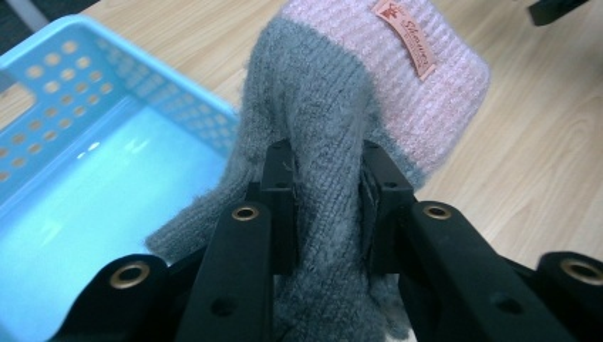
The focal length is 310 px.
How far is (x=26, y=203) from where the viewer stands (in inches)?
9.94

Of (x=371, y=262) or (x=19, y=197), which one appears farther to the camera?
(x=19, y=197)

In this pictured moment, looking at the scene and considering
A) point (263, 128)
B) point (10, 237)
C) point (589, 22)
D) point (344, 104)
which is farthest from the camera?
point (589, 22)

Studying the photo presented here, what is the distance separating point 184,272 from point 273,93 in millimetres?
58

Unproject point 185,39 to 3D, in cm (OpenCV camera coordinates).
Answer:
(-12.7, -14.4, 33.6)

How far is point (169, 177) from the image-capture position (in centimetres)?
26.7

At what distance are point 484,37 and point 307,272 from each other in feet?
1.231

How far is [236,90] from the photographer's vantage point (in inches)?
12.16

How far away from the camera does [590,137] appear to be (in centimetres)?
29.1

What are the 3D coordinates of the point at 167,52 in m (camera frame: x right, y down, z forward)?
(-0.144, -0.127, 0.328)

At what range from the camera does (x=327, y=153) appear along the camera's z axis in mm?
83

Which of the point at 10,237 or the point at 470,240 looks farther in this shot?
the point at 10,237

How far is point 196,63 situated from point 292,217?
0.295 meters

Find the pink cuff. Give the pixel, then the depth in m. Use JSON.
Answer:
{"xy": [415, 81], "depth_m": 0.098}

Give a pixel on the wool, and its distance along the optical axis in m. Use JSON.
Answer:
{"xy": [323, 177], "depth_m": 0.083}

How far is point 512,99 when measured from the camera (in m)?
0.309

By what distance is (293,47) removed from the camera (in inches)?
3.52

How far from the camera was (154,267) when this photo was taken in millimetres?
60

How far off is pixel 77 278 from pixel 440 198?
11.68 inches
